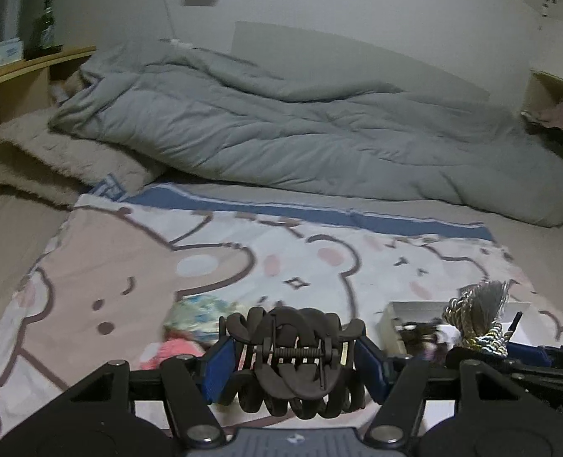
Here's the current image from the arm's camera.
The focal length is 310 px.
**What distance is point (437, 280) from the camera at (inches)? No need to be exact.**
Roughly 20 in from the viewpoint.

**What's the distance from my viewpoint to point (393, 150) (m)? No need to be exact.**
It's 0.80 m away.

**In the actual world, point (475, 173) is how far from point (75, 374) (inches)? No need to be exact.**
Around 42 in.

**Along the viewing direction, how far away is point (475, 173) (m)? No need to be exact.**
Close to 0.82 m.

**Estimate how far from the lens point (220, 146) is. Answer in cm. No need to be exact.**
Around 68 cm.

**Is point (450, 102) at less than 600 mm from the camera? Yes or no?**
no

